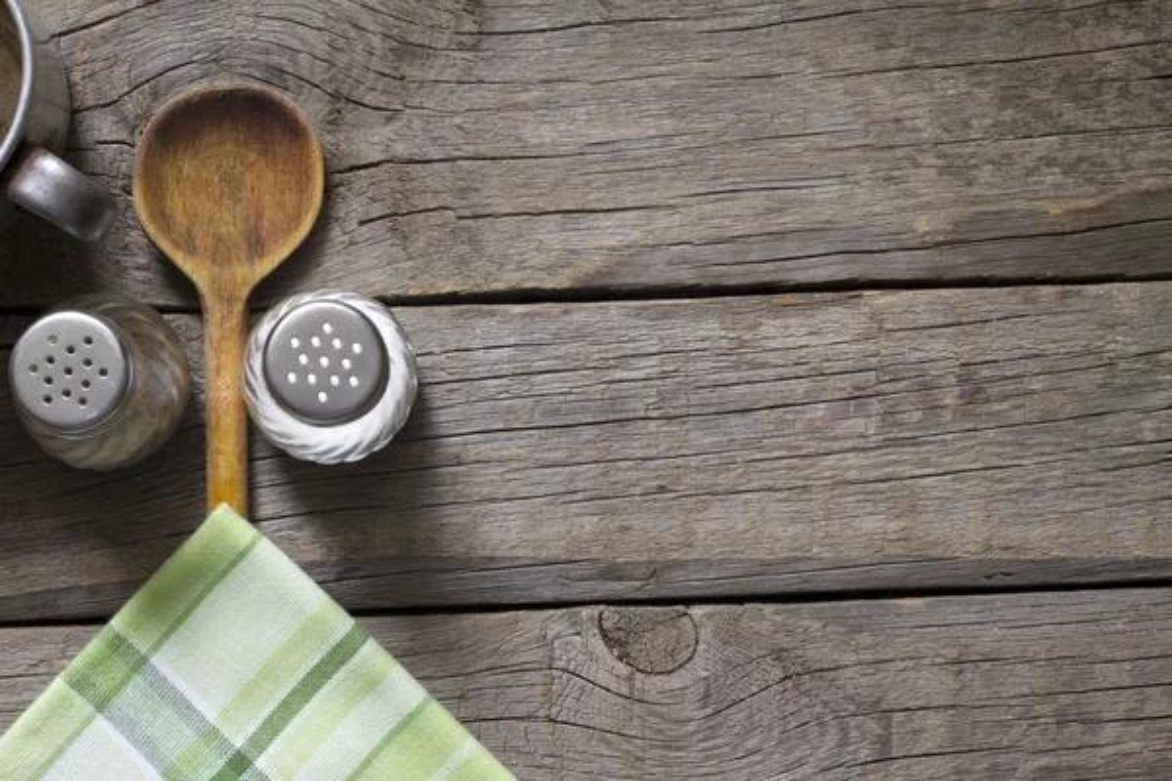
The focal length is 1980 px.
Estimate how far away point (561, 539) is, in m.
0.644
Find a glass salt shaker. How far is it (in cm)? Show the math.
Position in the image: (100, 381)
Edge pixels: (10, 362), (188, 399)
Size in pixels = √((188 − 10)² + (399 − 362)²) = 182 px
Actual size ≈ 5.4 cm
Distance = focal length × actual size ÷ size in pixels = 1980 × 5.4 ÷ 182 = 58.7 cm
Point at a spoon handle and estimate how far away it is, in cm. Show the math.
Position in the image: (225, 403)
Edge pixels: (223, 299), (233, 508)
Size in pixels = √((233 − 223)² + (508 − 299)²) = 209 px
Actual size ≈ 6.6 cm
Distance = focal length × actual size ÷ size in pixels = 1980 × 6.6 ÷ 209 = 62.5 cm
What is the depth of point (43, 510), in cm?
64.1
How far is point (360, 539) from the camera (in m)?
0.641
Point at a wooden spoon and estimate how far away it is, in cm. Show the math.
Position in the image: (229, 231)
Edge pixels: (225, 500), (229, 86)
Size in pixels = √((229 − 225)² + (500 − 86)²) = 414 px
Actual size ≈ 13.3 cm
Distance = focal length × actual size ÷ size in pixels = 1980 × 13.3 ÷ 414 = 63.6 cm
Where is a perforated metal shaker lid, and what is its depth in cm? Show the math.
Position in the image: (325, 364)
Edge pixels: (286, 315), (366, 411)
Size in pixels = √((366 − 286)² + (411 − 315)²) = 125 px
Actual size ≈ 3.7 cm
Distance = focal length × actual size ÷ size in pixels = 1980 × 3.7 ÷ 125 = 58.6 cm
